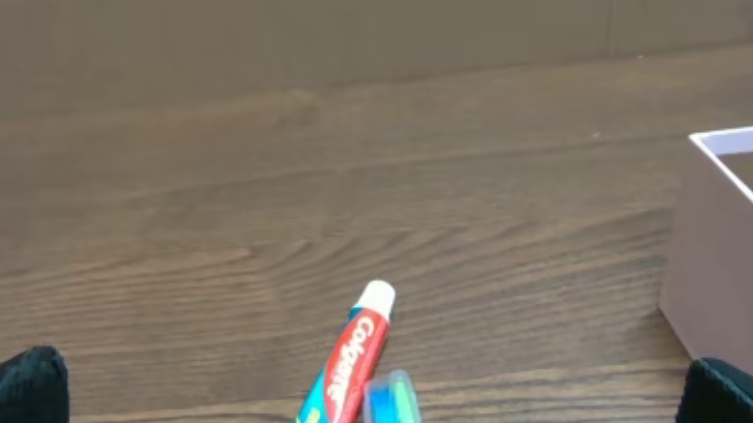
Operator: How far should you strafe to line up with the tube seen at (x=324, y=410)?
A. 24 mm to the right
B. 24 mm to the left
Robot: B
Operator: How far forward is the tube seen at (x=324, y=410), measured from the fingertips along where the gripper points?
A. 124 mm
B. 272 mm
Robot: A
